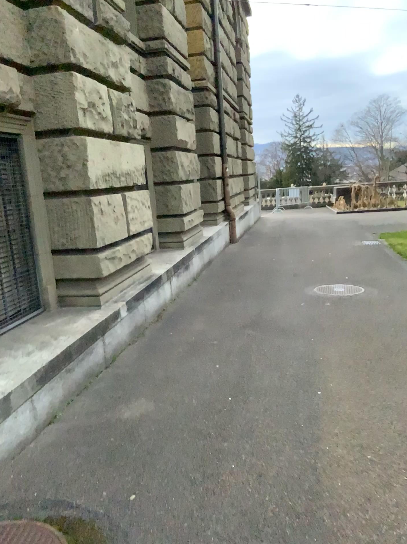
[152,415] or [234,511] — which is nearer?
[234,511]

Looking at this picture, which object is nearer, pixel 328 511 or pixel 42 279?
pixel 328 511

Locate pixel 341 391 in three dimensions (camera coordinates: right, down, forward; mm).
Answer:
(987, 851, 3281)

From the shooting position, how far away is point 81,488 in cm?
233

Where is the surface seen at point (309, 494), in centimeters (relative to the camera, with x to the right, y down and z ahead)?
(51, 107, 222)

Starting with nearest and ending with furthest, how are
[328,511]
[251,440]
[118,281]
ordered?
1. [328,511]
2. [251,440]
3. [118,281]

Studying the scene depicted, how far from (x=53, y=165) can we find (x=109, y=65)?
1.26 metres

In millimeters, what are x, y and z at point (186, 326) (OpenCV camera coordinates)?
(-177, 581, 4874)

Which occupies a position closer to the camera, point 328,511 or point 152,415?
point 328,511

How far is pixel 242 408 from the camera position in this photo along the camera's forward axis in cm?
310

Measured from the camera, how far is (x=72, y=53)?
3.85m

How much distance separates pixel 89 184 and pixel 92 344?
1.45 m

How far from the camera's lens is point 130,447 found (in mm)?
2671

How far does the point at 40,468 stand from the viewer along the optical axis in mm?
2504

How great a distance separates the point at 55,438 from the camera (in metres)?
2.79

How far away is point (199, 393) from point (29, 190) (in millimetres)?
2233

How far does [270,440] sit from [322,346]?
1.70 meters

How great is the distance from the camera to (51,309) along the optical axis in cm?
413

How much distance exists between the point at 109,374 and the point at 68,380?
485 millimetres

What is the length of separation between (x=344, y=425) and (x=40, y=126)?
10.8ft

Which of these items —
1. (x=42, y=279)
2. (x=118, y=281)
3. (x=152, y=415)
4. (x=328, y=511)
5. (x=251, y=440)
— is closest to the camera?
(x=328, y=511)

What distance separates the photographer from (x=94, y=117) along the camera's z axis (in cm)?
417

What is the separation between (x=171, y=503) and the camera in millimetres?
2195
